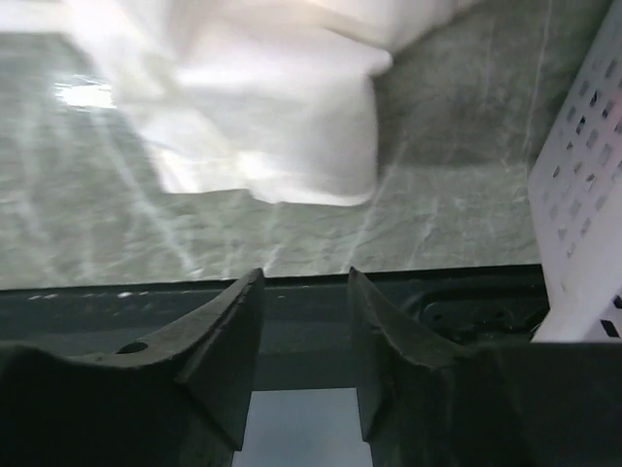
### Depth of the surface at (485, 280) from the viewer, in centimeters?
24.4cm.

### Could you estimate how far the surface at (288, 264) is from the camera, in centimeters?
23.8cm.

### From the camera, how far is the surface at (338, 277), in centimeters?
24.5cm.

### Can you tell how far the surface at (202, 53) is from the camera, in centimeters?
12.8cm.

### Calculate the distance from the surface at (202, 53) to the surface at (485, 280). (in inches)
8.2in.

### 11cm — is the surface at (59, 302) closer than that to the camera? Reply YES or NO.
NO.

